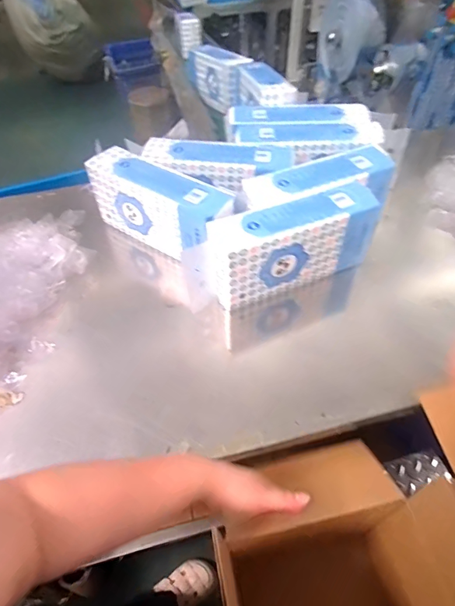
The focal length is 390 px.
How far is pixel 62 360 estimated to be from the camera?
0.725 meters

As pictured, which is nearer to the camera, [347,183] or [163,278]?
[347,183]

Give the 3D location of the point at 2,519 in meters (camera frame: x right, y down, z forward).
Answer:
(-0.183, 0.176, 0.319)

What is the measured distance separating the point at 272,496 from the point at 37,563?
24.4 cm

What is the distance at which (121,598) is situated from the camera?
3.431 ft

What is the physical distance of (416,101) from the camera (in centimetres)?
166.1

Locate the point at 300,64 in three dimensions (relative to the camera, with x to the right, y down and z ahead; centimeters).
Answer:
(46.2, -151.8, 250.2)

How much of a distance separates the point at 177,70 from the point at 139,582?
1.814 meters

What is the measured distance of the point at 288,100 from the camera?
0.971 metres

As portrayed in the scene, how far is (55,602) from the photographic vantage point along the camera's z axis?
1021mm

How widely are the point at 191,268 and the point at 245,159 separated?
0.289 meters

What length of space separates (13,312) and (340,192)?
0.656 meters

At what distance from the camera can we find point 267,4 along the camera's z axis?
233.6cm

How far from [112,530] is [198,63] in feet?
4.593

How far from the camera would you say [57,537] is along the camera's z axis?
0.346m

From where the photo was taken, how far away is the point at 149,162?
2.714 feet

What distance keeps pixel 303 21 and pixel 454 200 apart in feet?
6.630

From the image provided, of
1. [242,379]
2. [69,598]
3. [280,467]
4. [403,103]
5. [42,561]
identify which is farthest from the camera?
[403,103]

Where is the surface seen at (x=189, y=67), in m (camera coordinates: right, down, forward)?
(-0.134, -0.843, 1.406)

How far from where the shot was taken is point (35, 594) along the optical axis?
3.282 feet

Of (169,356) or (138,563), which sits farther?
(138,563)

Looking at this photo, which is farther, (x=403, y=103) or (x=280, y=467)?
(x=403, y=103)

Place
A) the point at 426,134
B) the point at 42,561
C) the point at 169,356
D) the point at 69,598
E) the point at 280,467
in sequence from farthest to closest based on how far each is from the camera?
the point at 426,134
the point at 69,598
the point at 169,356
the point at 280,467
the point at 42,561
